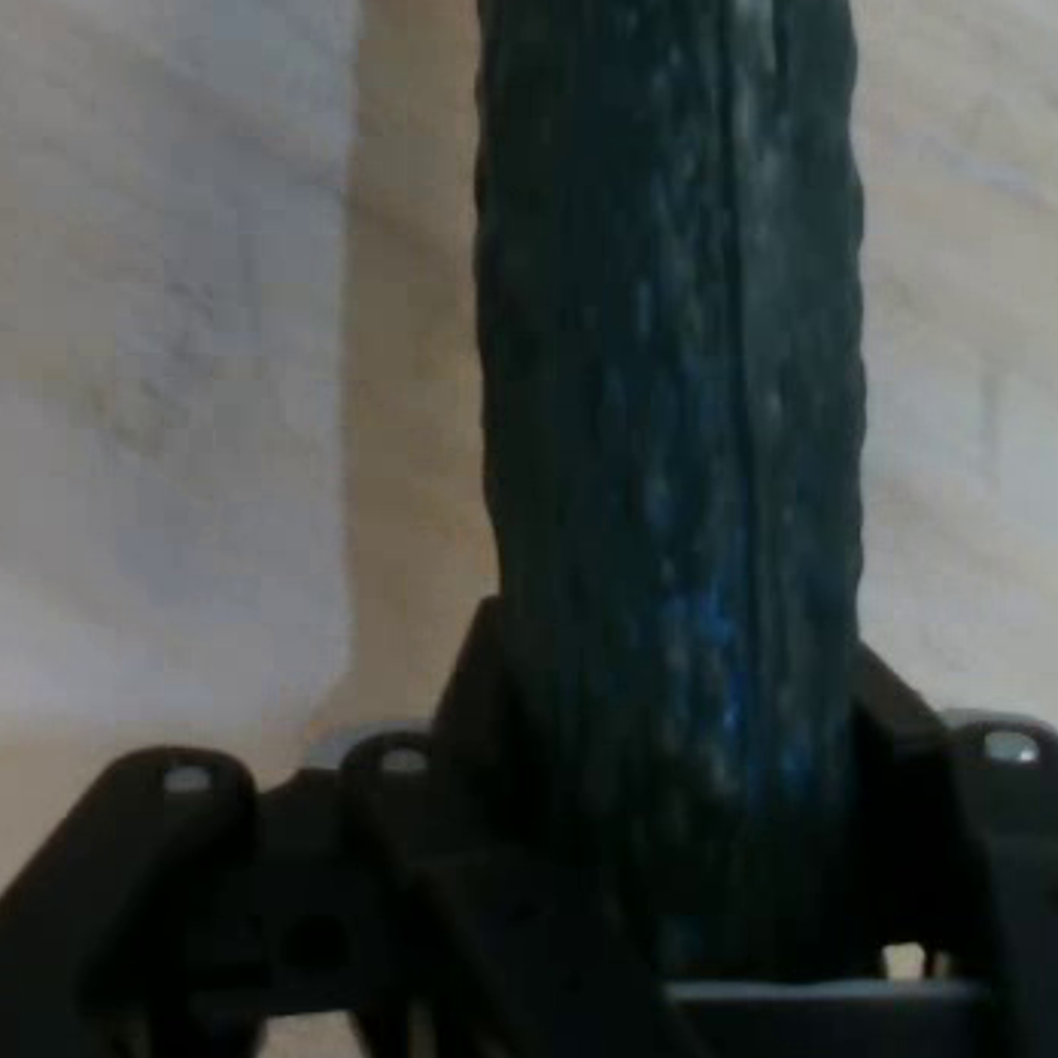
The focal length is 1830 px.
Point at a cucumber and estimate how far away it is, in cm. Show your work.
Position in the image: (670, 205)
Opposite edges: (478, 314), (858, 314)
Size in pixels = 858 - 478 = 380 px
Actual size ≈ 3.1 cm
Depth = focal length × actual size / size in pixels = 1830 × 3.1 / 380 = 14.9 cm
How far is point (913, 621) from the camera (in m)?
0.232
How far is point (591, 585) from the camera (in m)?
0.144
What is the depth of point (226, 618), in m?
0.231
